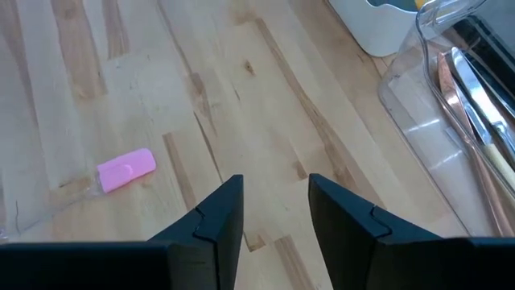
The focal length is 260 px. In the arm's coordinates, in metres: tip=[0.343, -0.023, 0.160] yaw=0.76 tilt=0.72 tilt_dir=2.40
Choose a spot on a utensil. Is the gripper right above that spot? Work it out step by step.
Utensil: pixel (467, 79)
Going straight down, the gripper lands at: (277, 221)
Gap right in the image ≈ 0.236 m
Gap up in the image ≈ 0.164 m
Image right, in the arm's axes = (cos(yaw), sin(yaw)) = (cos(0.76), sin(0.76)) = (0.725, 0.689)
Image up, in the arm's axes = (-sin(yaw), cos(yaw)) = (-0.689, 0.725)
Move = gap right × image right + gap up × image up = 0.236 × (0.725, 0.689) + 0.164 × (-0.689, 0.725) = (0.058, 0.282) m
New position = tip + move = (0.343, -0.023) + (0.058, 0.282) = (0.401, 0.259) m
Distance to move = √(0.058² + 0.282²) = 0.288 m
Lined up (within 0.02 m)? 0.288 ≥ 0.02, so no
